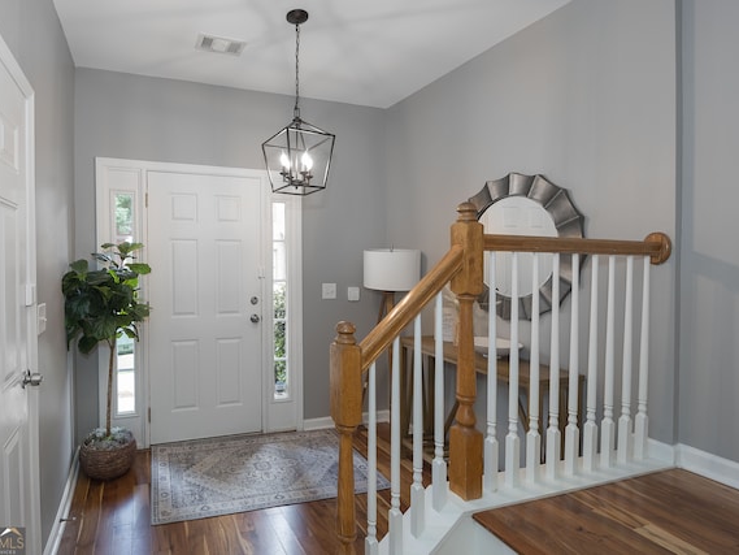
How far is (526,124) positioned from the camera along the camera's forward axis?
2.99 metres

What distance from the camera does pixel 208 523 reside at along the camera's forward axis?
8.74 ft

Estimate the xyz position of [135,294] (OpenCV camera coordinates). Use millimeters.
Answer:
(-1627, 117, 3510)

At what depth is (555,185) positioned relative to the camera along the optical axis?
2.76 meters

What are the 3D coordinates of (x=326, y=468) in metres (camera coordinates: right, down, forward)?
(-0.29, 1.28, 3.40)

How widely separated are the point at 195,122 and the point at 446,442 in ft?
9.89

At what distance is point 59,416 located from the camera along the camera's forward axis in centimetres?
272

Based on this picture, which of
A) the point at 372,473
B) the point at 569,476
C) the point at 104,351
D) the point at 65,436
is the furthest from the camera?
the point at 104,351

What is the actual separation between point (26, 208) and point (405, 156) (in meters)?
2.88

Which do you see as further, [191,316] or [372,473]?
[191,316]

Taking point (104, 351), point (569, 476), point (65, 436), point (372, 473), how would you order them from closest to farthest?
point (372, 473) < point (569, 476) < point (65, 436) < point (104, 351)

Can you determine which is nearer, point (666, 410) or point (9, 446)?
point (9, 446)

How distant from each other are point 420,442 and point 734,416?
4.32 feet

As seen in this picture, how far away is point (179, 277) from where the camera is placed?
12.6 ft

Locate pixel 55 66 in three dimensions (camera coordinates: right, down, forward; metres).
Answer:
(-1.70, -1.13, 2.71)

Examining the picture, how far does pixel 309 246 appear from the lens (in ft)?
13.9

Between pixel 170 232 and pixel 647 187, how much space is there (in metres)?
3.12

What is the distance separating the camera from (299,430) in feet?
13.8

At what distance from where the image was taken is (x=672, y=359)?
2.22 metres

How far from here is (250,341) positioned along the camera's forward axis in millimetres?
4070

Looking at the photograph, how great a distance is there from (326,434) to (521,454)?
163 centimetres

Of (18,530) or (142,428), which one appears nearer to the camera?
(18,530)

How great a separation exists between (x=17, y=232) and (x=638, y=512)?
246cm
